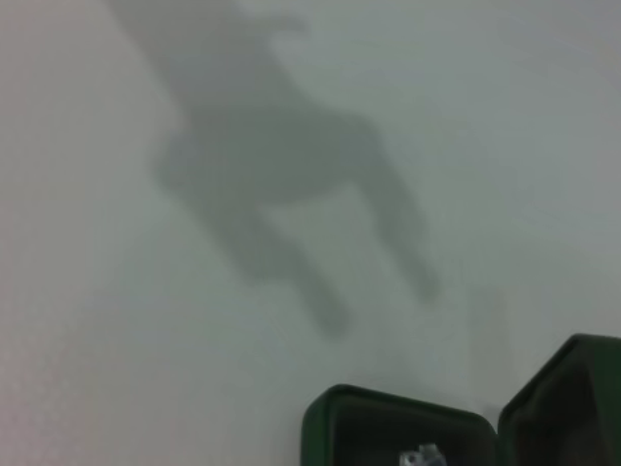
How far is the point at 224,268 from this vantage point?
0.29m

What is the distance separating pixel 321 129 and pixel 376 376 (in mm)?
114

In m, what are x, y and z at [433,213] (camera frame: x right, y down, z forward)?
(0.054, -0.009, 0.355)

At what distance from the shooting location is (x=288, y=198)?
0.32 m

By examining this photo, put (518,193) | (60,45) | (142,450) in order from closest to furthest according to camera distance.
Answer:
(142,450) → (60,45) → (518,193)

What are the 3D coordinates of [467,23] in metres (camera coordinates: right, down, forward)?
(0.087, -0.116, 0.448)

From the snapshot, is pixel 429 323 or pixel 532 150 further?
pixel 532 150

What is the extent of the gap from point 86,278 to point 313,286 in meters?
0.09

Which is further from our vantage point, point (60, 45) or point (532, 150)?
point (532, 150)

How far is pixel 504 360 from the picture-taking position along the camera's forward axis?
32.4 centimetres

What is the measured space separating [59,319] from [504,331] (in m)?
0.18

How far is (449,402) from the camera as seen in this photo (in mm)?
298

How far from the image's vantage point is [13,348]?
236 mm

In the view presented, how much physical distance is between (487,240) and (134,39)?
17.2 centimetres

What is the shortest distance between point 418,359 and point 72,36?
178 mm

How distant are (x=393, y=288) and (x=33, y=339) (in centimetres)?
14.1

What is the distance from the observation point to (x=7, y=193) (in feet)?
0.86

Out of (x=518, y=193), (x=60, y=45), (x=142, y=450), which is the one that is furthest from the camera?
(x=518, y=193)

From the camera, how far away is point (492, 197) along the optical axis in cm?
37.8

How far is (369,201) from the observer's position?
341mm

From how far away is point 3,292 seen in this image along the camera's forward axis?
9.62 inches

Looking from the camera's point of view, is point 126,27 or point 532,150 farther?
point 532,150

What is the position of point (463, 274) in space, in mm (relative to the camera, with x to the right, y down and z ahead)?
(66, 18, 342)
